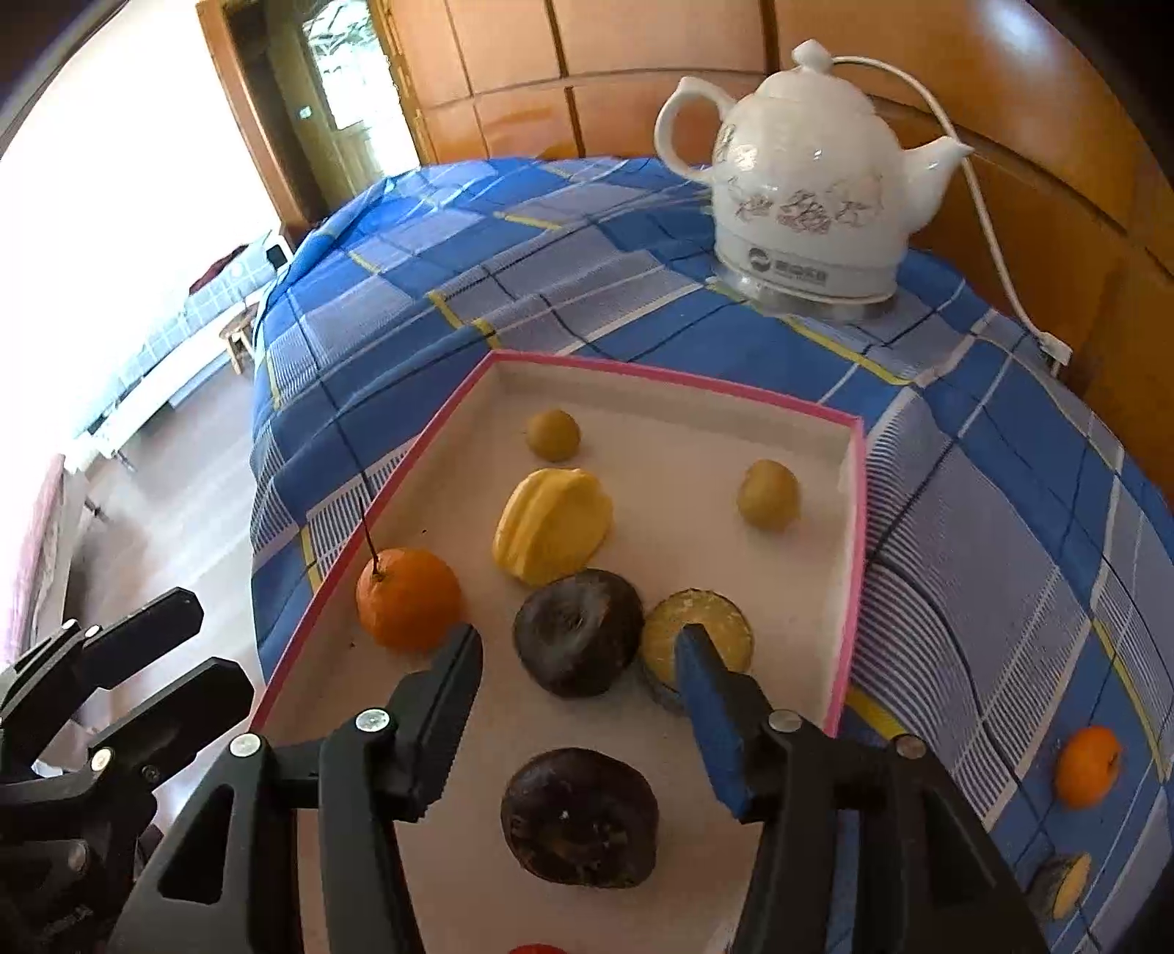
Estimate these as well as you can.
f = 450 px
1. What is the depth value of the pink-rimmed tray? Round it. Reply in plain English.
In this image, the depth of the pink-rimmed tray is roughly 15 cm.
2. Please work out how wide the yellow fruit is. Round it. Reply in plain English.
The span of the yellow fruit from edge to edge is 4 cm.
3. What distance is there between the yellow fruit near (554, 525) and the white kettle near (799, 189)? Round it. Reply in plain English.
Measured point to point, the yellow fruit and the white kettle are 24 cm apart.
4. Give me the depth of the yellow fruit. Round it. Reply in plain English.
From the viewpoint of this photo, the yellow fruit is 17 cm away.
